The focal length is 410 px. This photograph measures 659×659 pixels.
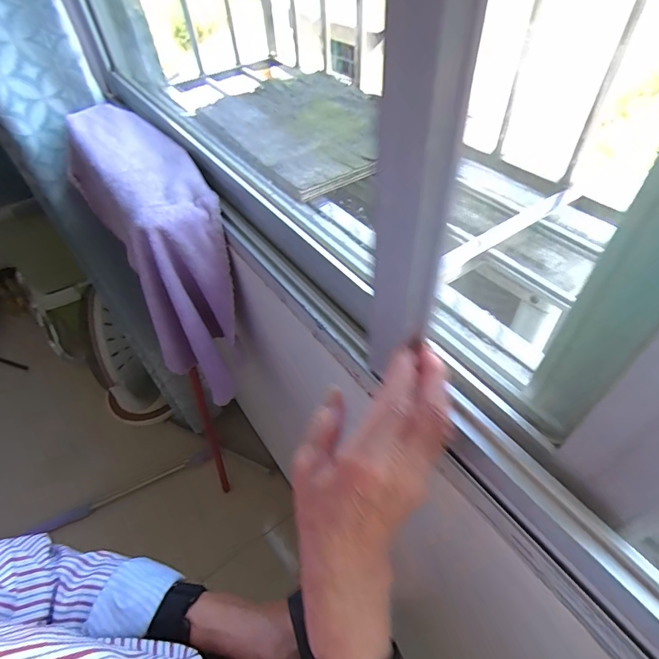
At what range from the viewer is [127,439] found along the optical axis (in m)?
1.964

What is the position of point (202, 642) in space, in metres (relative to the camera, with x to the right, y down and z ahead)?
(-0.098, 0.241, 0.315)

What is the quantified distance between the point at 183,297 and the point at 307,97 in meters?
0.482

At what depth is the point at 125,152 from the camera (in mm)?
549

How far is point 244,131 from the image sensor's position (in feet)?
2.098

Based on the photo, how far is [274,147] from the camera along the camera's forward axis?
634 mm

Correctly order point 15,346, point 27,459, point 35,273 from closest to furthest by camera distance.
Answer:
1. point 35,273
2. point 15,346
3. point 27,459

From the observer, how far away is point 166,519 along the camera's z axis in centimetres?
129.4

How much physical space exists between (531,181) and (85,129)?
68.1cm

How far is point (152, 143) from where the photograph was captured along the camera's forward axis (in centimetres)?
57.8

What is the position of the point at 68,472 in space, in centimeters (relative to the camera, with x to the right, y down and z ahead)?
(-125.4, 68.6, 196.0)

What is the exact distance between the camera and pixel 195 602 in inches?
13.19

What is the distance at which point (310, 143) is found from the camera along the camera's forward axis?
2.040 ft

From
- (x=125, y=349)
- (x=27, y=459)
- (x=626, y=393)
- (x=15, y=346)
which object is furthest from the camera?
(x=27, y=459)

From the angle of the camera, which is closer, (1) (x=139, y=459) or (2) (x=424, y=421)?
(2) (x=424, y=421)

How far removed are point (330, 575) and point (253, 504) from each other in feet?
3.914

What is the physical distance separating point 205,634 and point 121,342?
105.1 centimetres

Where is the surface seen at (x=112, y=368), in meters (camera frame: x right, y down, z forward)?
(-0.636, 0.114, 1.195)

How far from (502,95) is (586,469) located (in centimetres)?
50.9

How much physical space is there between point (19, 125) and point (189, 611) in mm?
717

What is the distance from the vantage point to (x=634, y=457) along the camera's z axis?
18.6cm

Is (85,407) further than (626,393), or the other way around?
(85,407)
